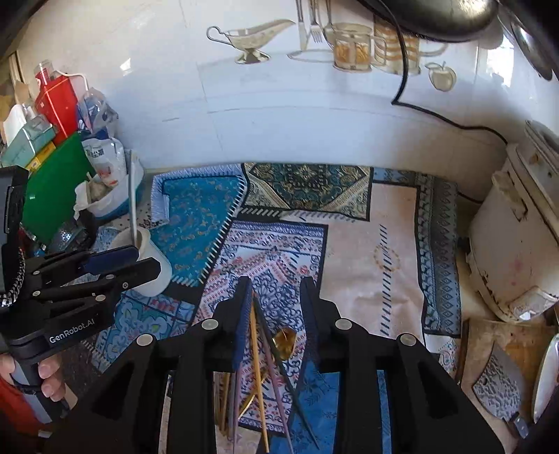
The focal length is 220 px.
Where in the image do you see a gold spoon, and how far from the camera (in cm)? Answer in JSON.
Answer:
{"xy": [284, 341], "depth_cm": 24.8}

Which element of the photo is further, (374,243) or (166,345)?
(374,243)

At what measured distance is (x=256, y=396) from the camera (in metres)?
0.21

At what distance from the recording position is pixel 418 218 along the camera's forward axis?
320 mm

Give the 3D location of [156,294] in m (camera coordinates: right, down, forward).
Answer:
(-0.199, 0.108, 0.317)

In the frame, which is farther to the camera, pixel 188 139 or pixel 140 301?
pixel 188 139

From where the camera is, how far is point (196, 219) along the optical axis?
16.26 inches

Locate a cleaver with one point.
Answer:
[503, 384]

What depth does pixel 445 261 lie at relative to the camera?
0.28 meters

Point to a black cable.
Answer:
(437,115)

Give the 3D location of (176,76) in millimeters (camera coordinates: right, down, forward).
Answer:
(-173, -275, 282)

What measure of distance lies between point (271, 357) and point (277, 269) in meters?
0.13

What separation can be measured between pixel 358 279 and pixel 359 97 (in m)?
0.27

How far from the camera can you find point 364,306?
0.27 metres

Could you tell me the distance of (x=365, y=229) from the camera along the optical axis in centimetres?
34.5

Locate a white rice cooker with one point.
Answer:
(514,251)

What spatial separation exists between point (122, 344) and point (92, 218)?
0.961ft

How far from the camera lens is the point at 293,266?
325 millimetres

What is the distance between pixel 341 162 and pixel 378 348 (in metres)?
0.35

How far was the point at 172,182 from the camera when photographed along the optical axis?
1.568 ft

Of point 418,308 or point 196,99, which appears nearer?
point 418,308
